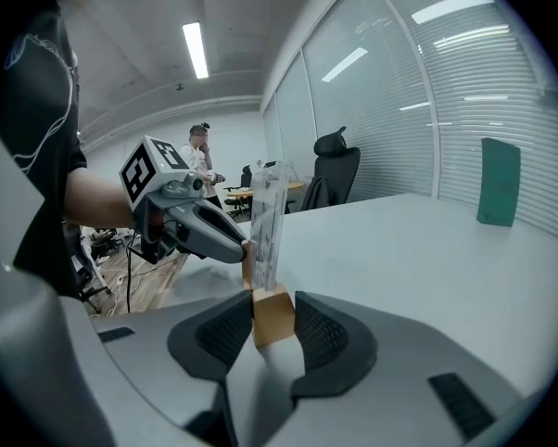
Distance of pixel 323,236 from the lens? Reply in plain English.
=> Depth: 306 mm.
Distance of pixel 357,136 from the lens? Reply in plain English.
=> Depth: 878 mm.
Distance of pixel 167,277 from the lens? Reply in plain English.
=> Depth: 1353 mm.
Distance of pixel 312,336 from the lens? Reply in plain English.
=> Depth: 79 mm.
